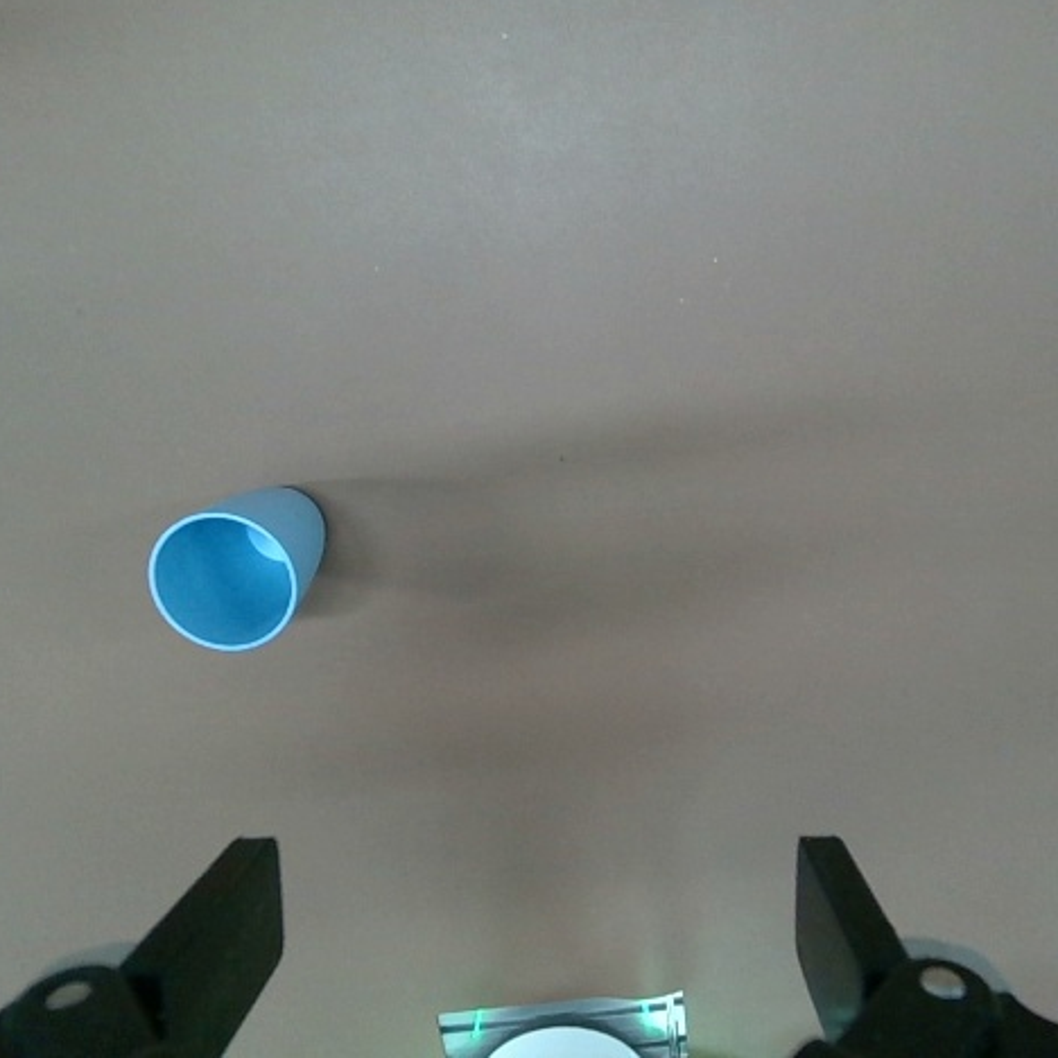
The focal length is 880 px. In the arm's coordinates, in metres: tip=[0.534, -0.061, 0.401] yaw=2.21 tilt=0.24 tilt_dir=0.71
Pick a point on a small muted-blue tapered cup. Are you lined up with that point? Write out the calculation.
Small muted-blue tapered cup: at (231, 570)
Where the gripper would land: (567, 417)
Error right in the image ≈ -0.207 m
Error up in the image ≈ -0.080 m
Image right, in the arm's axes = (cos(yaw), sin(yaw)) = (cos(2.21), sin(2.21)) = (-0.597, 0.803)
Image up, in the arm's axes = (-sin(yaw), cos(yaw)) = (-0.803, -0.597)
Move = error right × image right + error up × image up = -0.207 × (-0.597, 0.803) + (-0.080) × (-0.803, -0.597) = (0.188, -0.118) m
New position = tip + move = (0.534, -0.061) + (0.188, -0.118) = (0.722, -0.179) m
Length of the move = √(0.188² + (-0.118)²) = 0.222 m
Lined up (within 0.02 m)? 0.222 ≥ 0.02, so no
